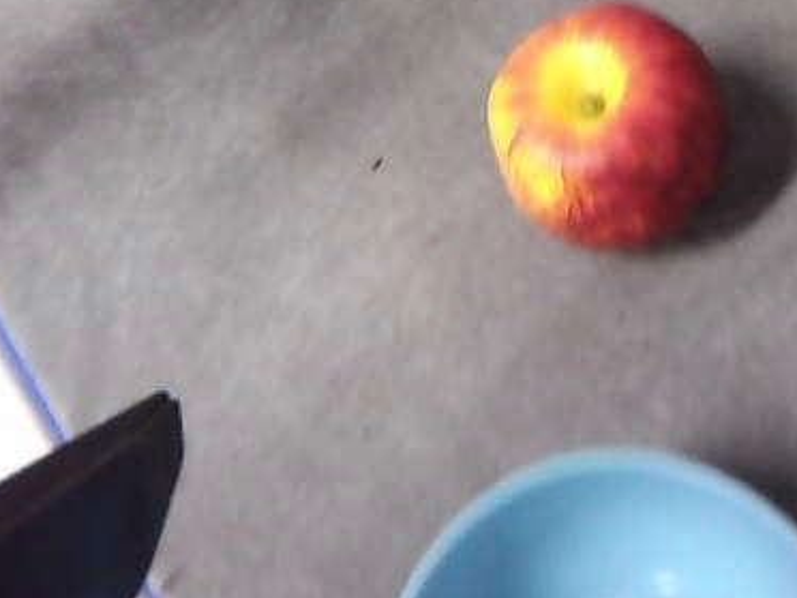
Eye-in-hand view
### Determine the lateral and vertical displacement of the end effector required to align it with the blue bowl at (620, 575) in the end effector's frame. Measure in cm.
2.9cm to the right / 12.5cm down

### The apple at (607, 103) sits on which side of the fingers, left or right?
Right

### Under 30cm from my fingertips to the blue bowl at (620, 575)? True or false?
True

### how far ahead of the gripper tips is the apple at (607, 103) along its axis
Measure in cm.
16.5cm

